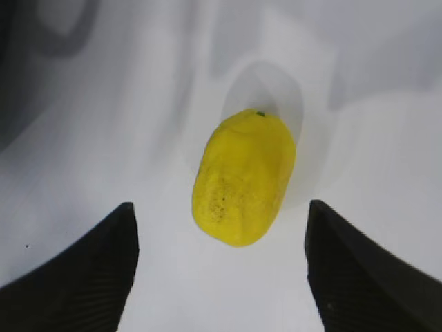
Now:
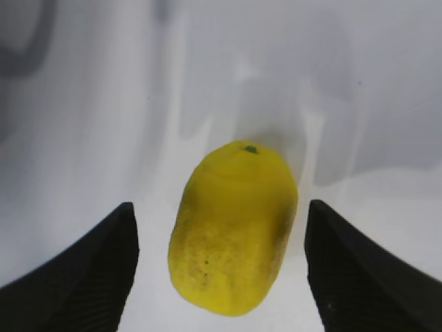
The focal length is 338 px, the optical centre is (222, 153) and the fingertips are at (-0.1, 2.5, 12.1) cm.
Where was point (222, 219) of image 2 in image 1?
[237, 164]
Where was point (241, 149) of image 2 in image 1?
[252, 114]
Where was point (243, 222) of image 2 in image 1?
[253, 166]
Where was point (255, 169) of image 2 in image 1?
[263, 128]
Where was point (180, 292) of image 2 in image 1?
[200, 226]
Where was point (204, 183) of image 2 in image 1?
[223, 137]
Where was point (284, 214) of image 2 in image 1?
[285, 163]
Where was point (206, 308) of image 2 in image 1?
[221, 240]
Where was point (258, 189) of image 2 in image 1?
[266, 142]
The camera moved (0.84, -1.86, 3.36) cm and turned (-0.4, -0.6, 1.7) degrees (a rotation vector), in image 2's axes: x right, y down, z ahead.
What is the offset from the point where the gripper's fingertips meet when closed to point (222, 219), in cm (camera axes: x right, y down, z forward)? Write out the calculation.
In image 1: (237, 164)
Lens distortion: small
Corrected for the turn = (237, 164) rotated by (0.4, 0.6, -1.7) degrees = (241, 161)
Parallax in y = 161 - 219 = -58 px
Pixels from centre = 161 - 153 = 8 px
Depth = (focal length · move down - pixels from centre · move ahead) / parallax = (338 · (-1.86) - 8 · 3.36) / (-58) = (-628.68 - 26.88) / (-58) = -655.56 / (-58) = 11.3 cm
Right of the camera = (x - centre x) · depth / focal length = (222 - 222) · 11.3 / 338 = 0.0 cm
Down from the camera = (y - centre y) · depth / focal length = (219 - 153) · 11.3 / 338 = 2.2 cm
Offset = (right, down, depth) - fingertips = (0.0, 2.2, 11.3) - (-0.1, 2.5, 12.1) = (0.1, -0.3, -0.8) cm
Would the fingertips close on that exact spot? yes
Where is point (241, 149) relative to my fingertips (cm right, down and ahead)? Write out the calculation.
In image 1: (252, 114)
Lens distortion: small
Corrected for the turn = (252, 114) rotated by (0.4, 0.6, -1.7) degrees = (254, 111)
Parallax in y = 111 - 149 = -38 px
Pixels from centre = 111 - 153 = -42 px
Depth = (focal length · move down - pixels from centre · move ahead) / parallax = (338 · (-1.86) - (-42) · 3.36) / (-38) = (-628.68 - (-141.12)) / (-38) = -487.56 / (-38) = 12.8 cm
Right of the camera = (x - centre x) · depth / focal length = (241 - 222) · 12.8 / 338 = 0.7 cm
Down from the camera = (y - centre y) · depth / focal length = (149 - 153) · 12.8 / 338 = -0.2 cm
Offset = (right, down, depth) - fingertips = (0.7, -0.2, 12.8) - (-0.1, 2.5, 12.1) = (0.8, -2.7, 0.7) cm
Would the fingertips close on that exact spot? no
